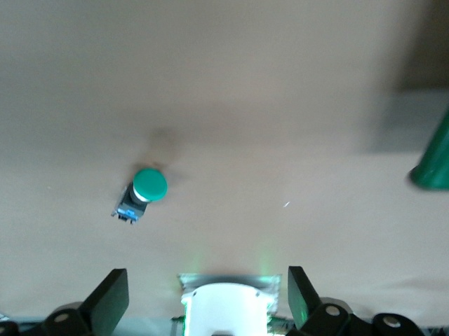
**Question:** In a mirror-image copy of this picture, where would the long dark-green conveyor belt at (433, 162) be relative to the green-capped switch at (142, 193): left or right?
**Answer:** left

**Question:** Scanning the photo from left to right, which object comes up first: the green-capped switch at (142, 193) or the long dark-green conveyor belt at (433, 162)?
**Answer:** the green-capped switch

